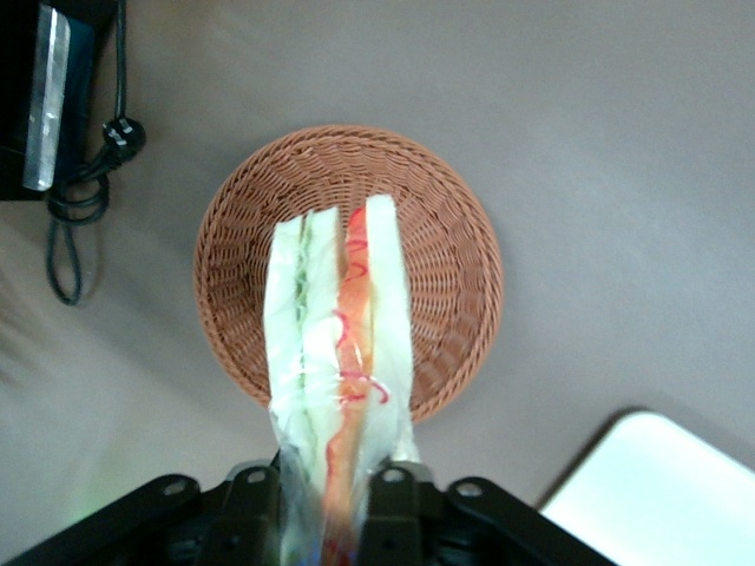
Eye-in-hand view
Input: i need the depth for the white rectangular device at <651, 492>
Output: 46.2 centimeters
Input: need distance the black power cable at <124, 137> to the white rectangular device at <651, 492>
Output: 64.9 centimeters
